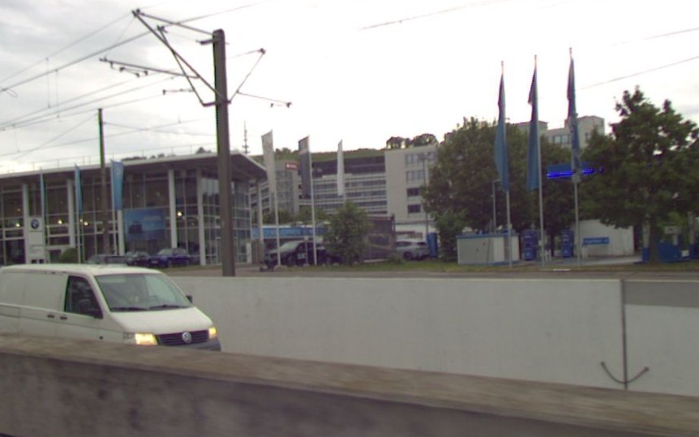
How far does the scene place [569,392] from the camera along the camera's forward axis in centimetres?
1162

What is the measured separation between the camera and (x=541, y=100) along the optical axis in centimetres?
3988

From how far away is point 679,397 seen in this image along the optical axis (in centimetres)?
1072

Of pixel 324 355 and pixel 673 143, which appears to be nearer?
pixel 324 355

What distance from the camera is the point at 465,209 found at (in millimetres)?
65382

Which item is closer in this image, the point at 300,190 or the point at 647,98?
the point at 647,98

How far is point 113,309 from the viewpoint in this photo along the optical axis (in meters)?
13.2

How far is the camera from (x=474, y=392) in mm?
12452

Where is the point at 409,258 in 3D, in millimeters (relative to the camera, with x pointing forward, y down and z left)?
(60065, 2852, -4323)

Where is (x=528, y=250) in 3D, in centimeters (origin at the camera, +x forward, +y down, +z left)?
(6166, 233, -1328)

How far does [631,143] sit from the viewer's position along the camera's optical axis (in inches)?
1509

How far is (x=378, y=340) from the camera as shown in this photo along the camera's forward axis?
13583mm

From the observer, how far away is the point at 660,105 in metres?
38.5

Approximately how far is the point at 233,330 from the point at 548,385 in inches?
253

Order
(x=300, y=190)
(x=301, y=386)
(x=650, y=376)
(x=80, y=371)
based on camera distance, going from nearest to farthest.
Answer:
(x=650, y=376) → (x=80, y=371) → (x=301, y=386) → (x=300, y=190)

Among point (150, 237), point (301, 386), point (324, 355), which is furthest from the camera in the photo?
point (150, 237)

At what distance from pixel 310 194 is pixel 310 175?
1216mm

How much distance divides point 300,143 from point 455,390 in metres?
39.9

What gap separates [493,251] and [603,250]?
839 inches

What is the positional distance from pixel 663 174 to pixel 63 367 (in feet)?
94.7

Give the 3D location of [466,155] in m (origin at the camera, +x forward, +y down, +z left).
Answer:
(66.10, -4.90, -9.31)

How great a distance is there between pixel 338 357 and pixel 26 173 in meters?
64.6

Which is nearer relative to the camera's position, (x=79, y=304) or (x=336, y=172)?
(x=79, y=304)
